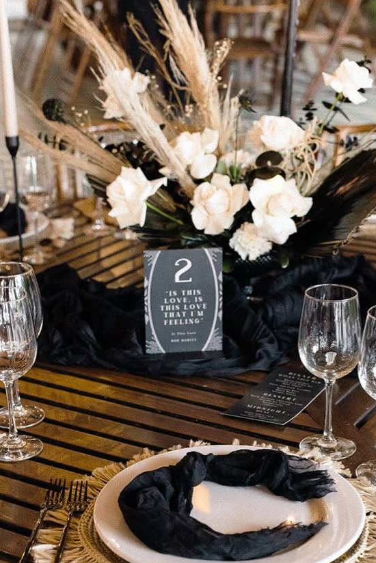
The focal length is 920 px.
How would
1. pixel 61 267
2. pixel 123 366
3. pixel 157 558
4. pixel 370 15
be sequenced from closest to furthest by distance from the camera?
1. pixel 157 558
2. pixel 123 366
3. pixel 61 267
4. pixel 370 15

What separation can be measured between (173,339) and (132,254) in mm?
575

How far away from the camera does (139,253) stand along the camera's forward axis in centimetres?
202

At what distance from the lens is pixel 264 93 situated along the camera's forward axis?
6.84 meters

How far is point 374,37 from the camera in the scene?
944cm

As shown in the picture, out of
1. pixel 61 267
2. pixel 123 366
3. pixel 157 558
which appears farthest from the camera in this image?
pixel 61 267

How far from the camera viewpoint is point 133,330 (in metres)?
1.49

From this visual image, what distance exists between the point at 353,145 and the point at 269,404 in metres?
0.55

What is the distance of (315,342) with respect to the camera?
1.15 meters

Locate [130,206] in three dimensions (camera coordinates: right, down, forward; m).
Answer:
(-0.09, -0.12, 1.47)

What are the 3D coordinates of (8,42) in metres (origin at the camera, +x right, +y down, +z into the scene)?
(-0.31, -0.42, 1.63)

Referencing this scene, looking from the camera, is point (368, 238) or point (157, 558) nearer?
point (157, 558)

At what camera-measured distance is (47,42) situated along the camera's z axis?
6.86 meters

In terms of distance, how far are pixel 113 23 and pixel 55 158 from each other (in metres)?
5.37

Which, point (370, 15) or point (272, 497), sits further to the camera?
point (370, 15)

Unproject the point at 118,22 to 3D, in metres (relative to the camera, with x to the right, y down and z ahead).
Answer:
(-0.46, -1.70, 6.11)

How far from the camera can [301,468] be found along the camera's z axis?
1032 mm

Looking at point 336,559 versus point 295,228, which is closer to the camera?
point 336,559

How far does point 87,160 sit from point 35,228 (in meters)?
0.43

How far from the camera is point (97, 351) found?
1.47 m

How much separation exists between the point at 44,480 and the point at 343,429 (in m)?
0.41

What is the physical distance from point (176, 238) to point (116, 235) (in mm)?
573

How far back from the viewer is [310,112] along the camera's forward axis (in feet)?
5.07
